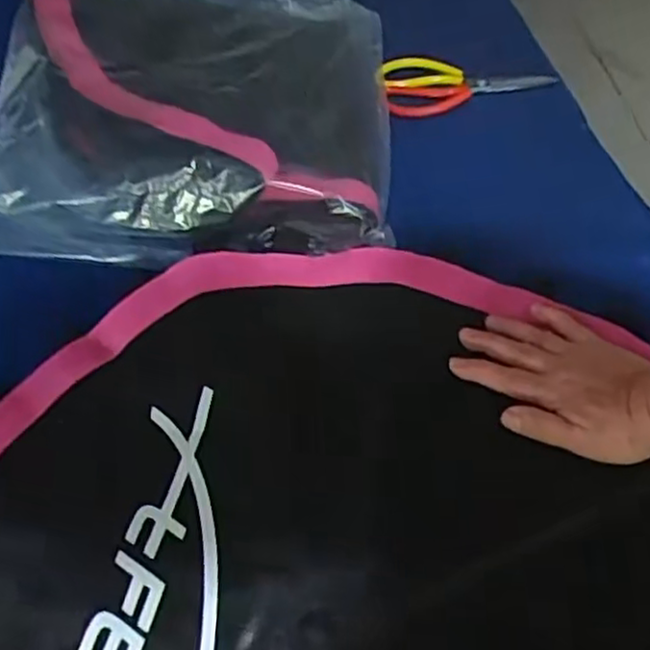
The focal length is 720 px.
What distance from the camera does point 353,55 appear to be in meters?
0.842

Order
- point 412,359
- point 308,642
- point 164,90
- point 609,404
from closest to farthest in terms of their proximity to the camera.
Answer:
point 308,642, point 609,404, point 412,359, point 164,90

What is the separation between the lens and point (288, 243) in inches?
27.09

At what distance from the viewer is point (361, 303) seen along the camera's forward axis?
65.6 cm

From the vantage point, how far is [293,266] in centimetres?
67.2

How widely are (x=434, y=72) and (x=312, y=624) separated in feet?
2.117

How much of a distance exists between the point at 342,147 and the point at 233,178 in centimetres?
20.2

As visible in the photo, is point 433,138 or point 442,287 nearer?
point 442,287

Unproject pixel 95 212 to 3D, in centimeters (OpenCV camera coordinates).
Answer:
(-20.1, -9.8, 63.8)

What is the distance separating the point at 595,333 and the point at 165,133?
0.412m

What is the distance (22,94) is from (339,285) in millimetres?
325

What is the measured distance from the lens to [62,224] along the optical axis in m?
0.642

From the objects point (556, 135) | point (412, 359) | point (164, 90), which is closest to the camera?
point (412, 359)

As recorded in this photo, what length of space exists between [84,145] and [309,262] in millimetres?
228

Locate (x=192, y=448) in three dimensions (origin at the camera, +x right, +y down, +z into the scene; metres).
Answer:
(-0.105, 0.099, 0.575)

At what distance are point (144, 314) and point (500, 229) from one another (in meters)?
0.435

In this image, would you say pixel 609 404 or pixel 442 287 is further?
pixel 442 287

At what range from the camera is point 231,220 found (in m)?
0.654

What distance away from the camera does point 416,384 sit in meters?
0.617

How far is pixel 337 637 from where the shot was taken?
0.496m

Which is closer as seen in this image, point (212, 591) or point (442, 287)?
point (212, 591)

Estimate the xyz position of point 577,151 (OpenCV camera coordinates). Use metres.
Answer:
(0.293, -0.202, 0.847)

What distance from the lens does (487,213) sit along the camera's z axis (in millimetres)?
850
